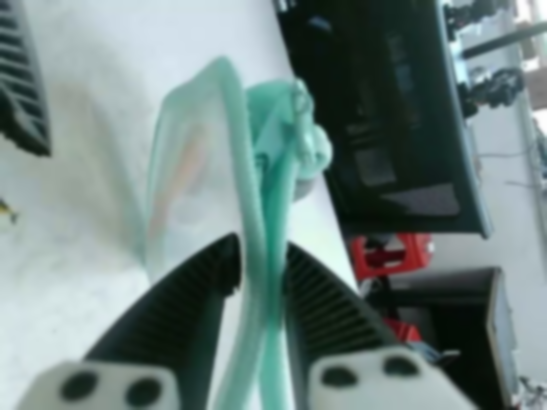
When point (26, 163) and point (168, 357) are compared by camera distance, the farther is point (26, 163).
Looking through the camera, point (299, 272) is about 11.8 cm away.
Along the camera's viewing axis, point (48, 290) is 24.0 cm out.
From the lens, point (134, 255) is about 29.3 cm away.
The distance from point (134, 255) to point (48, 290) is 6.4 cm.
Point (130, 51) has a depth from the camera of 33.0 cm.
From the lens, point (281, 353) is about 12.7 cm away.
